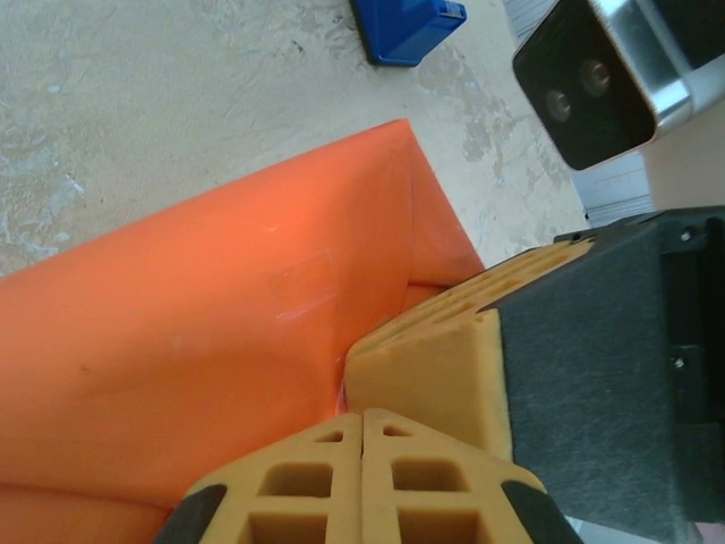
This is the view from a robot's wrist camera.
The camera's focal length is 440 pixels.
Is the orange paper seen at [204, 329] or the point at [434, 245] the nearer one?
The orange paper seen at [204, 329]
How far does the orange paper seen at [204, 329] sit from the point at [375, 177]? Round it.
6 cm
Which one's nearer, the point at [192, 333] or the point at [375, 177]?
The point at [192, 333]
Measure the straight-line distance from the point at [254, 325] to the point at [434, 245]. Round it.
7 cm
